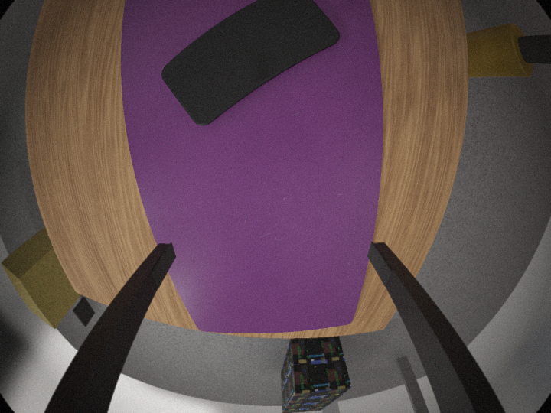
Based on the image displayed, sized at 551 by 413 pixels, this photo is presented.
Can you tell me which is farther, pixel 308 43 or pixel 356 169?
pixel 356 169

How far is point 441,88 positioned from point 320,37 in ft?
0.452

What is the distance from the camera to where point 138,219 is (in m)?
0.195

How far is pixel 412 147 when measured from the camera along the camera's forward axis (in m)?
0.167

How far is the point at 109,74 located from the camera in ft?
0.428

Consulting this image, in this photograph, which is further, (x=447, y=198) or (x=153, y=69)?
(x=447, y=198)

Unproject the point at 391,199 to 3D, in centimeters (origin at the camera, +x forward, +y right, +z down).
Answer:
(18.9, 11.9, -0.7)

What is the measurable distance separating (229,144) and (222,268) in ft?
0.432

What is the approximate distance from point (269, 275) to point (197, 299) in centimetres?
10.7

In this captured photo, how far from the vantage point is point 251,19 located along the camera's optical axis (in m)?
0.115

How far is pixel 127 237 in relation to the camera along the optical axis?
20.5 cm

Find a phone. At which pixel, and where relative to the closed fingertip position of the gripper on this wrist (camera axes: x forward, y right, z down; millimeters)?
(246, 54), offset (23, -21, -140)

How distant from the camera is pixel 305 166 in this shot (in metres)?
0.173

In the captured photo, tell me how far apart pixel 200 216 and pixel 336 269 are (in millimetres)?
156

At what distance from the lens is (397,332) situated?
4.956 ft

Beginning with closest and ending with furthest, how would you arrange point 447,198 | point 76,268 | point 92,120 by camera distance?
point 92,120
point 447,198
point 76,268

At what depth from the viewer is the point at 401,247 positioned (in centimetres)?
21.4

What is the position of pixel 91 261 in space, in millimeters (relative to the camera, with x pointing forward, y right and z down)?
(224, -286, 85)
